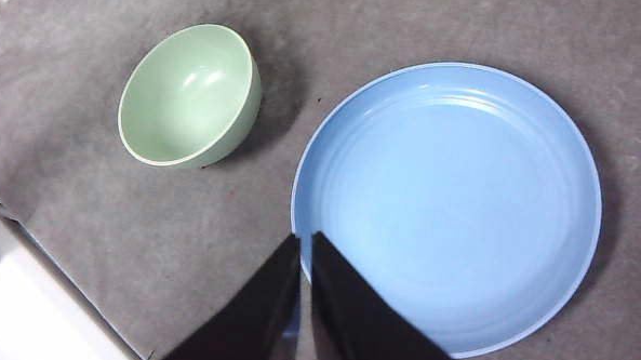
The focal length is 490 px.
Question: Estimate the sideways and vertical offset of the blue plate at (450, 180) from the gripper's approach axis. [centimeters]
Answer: right: 10.3 / down: 8.4

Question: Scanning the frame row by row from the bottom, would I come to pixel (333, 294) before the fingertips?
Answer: yes

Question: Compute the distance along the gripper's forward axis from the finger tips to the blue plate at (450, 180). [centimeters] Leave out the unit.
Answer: 20.5

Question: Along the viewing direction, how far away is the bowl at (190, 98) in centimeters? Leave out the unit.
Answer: 47.1

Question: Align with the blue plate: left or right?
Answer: right

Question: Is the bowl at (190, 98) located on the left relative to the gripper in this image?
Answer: yes

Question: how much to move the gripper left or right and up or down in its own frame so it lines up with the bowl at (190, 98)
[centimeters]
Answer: left: 10.9 / down: 6.8

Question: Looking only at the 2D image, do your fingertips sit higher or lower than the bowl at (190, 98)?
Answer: lower

